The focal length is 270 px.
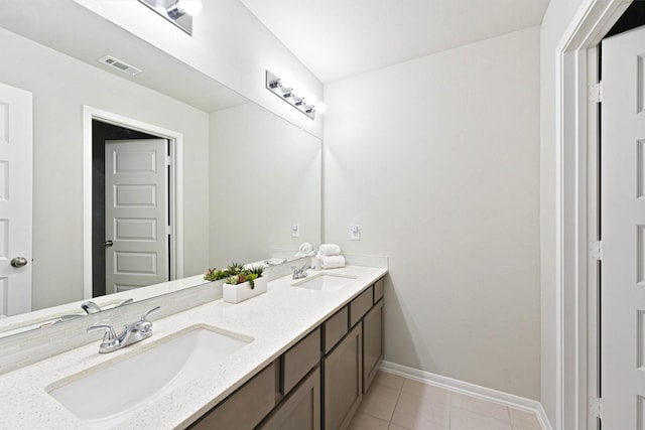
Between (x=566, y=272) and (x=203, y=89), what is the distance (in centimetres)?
202

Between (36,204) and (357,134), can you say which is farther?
(357,134)

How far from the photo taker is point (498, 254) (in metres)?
1.86

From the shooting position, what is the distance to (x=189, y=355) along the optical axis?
1.08 m

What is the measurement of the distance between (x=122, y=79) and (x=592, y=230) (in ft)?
7.00

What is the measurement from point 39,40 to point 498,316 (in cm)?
260

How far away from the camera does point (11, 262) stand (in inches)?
32.1

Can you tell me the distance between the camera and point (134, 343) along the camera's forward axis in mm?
966

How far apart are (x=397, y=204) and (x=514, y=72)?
115 cm

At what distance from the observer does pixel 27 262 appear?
0.85 meters

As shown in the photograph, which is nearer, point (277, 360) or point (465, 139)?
point (277, 360)

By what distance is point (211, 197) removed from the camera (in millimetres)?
1464

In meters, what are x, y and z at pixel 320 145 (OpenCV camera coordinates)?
(-0.01, -0.63, 2.49)

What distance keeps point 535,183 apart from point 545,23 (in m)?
0.94

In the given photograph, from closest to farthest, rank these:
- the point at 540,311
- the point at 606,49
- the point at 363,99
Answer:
the point at 606,49
the point at 540,311
the point at 363,99

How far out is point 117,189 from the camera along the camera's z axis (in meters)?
1.06

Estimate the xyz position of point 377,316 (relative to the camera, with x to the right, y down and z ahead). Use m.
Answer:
(0.41, 0.76, 2.05)

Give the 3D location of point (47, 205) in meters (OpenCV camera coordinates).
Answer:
(-0.88, -0.03, 0.88)

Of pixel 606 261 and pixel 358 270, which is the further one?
pixel 358 270

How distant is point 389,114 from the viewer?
220 cm

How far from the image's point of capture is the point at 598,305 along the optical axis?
1.28 meters

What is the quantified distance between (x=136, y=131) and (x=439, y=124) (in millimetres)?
1881

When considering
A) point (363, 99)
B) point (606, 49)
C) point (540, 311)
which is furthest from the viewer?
point (363, 99)
